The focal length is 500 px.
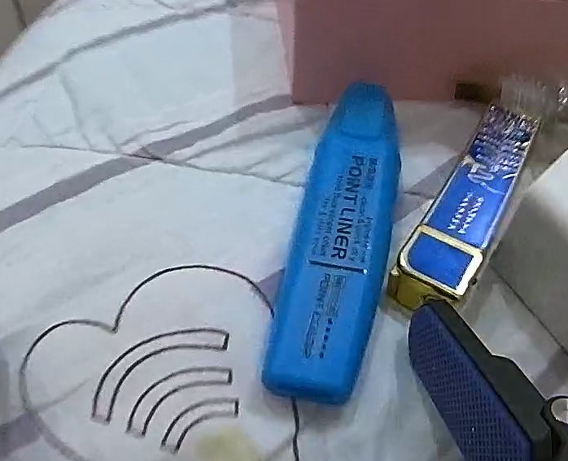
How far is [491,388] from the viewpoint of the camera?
0.08 m

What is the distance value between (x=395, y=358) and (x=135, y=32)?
0.16 metres

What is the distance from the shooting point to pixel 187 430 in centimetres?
10.3

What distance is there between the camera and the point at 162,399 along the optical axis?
4.20 inches

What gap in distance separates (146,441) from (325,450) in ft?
0.13

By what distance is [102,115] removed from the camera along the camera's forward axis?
0.16m

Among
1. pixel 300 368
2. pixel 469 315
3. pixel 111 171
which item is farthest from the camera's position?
pixel 111 171

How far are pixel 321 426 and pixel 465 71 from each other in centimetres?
12.9

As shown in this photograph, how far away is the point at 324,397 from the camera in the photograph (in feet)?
0.34

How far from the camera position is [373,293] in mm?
116

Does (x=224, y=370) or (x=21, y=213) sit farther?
(x=21, y=213)

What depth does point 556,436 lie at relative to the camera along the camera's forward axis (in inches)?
2.75

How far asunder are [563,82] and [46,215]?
0.622 ft

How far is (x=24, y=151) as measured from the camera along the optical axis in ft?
0.49

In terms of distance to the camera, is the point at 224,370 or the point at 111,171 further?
the point at 111,171

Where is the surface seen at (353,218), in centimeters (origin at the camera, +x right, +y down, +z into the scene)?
(1.8, -0.3, 12.6)

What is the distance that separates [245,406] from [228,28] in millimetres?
152

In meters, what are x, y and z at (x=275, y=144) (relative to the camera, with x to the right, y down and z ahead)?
(-0.003, -0.027, 0.157)

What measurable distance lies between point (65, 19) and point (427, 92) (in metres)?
0.16

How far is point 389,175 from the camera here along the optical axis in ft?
0.45

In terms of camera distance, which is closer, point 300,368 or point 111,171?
point 300,368

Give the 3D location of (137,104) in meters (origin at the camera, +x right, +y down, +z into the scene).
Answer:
(-0.051, -0.044, 0.165)

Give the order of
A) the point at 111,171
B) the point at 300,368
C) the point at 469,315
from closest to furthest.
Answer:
the point at 300,368 < the point at 469,315 < the point at 111,171
